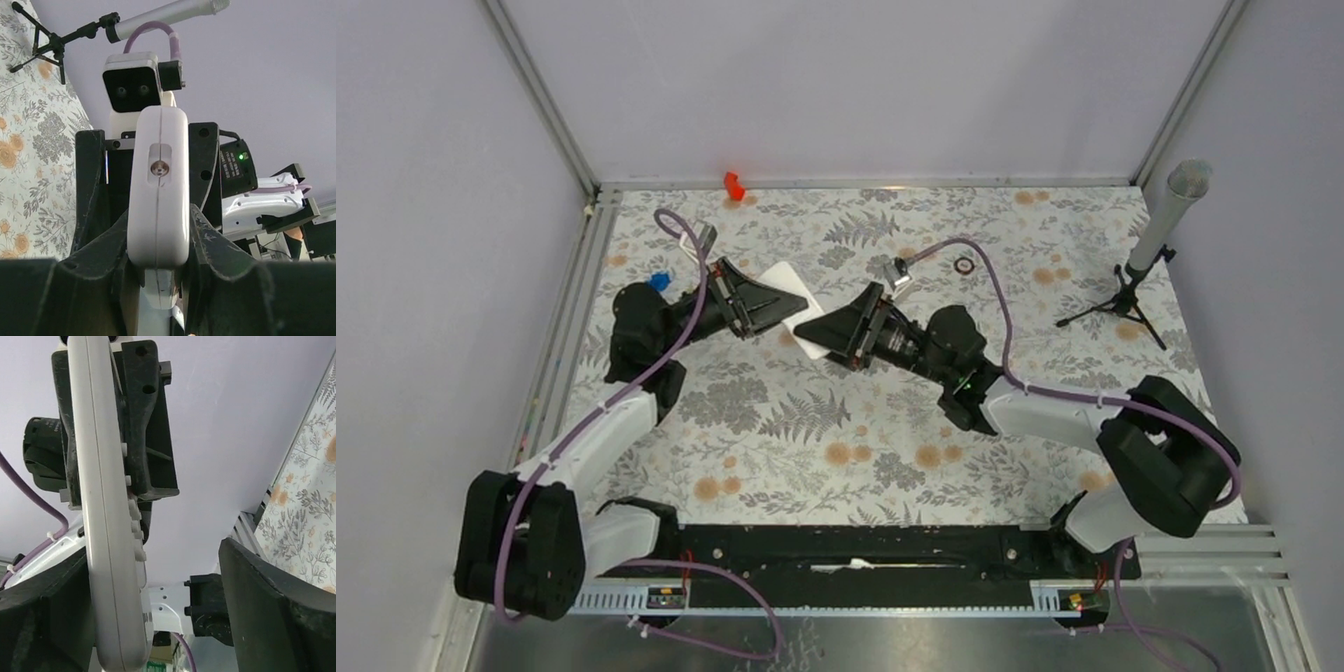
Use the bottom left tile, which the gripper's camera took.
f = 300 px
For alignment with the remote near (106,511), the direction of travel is left.
